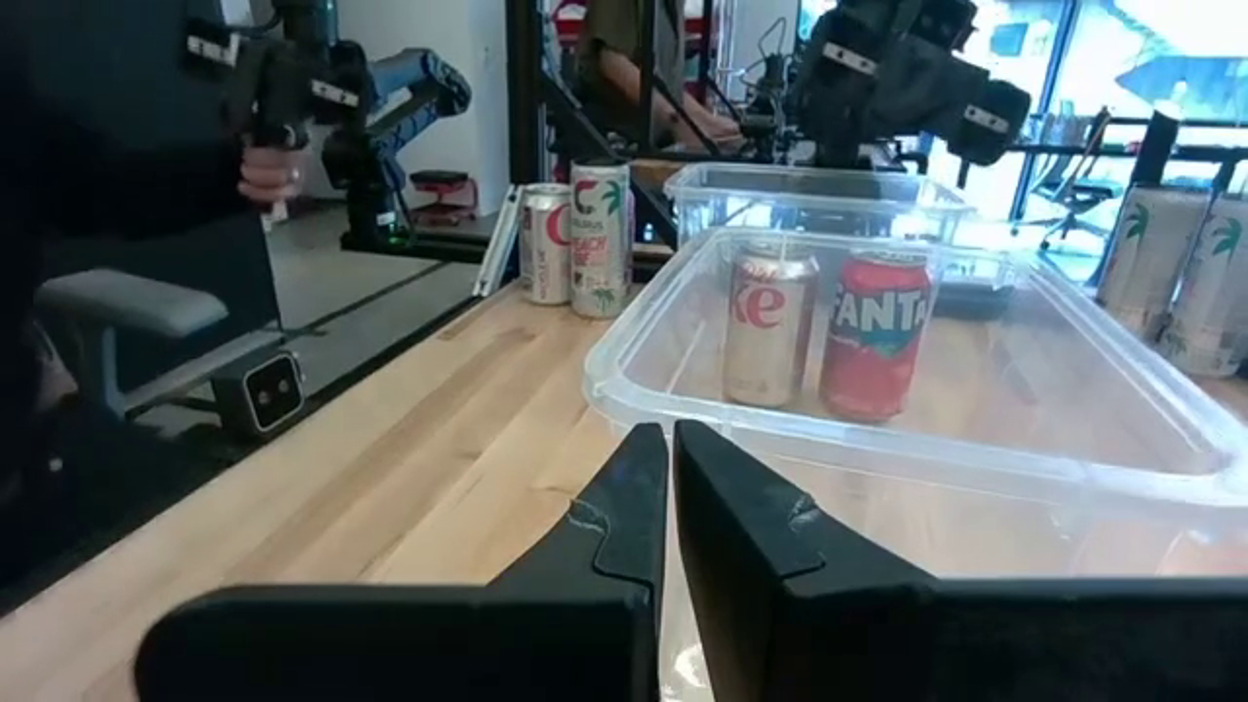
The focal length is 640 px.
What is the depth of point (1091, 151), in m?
3.44
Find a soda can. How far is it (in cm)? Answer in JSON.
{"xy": [1163, 211], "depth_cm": 55.6}
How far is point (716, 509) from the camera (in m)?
0.08
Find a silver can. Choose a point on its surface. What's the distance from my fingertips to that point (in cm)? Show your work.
Where the fingertips would meet: at (681, 456), depth ~ 10.9 cm
Silver can: at (548, 197), depth ~ 64.6 cm
Forward = object depth - fingertip depth = 64.6 - 10.9 = 53.7 cm
Right of the fingertips ~ -8.3 cm
Down from the fingertips ~ -17.1 cm
Straight-line distance = sqrt(forward**2 + right**2 + down**2) = sqrt(53.7**2 + (-8.3)**2 + (-17.1)**2) = 57.0 cm
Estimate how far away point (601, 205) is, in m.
0.61
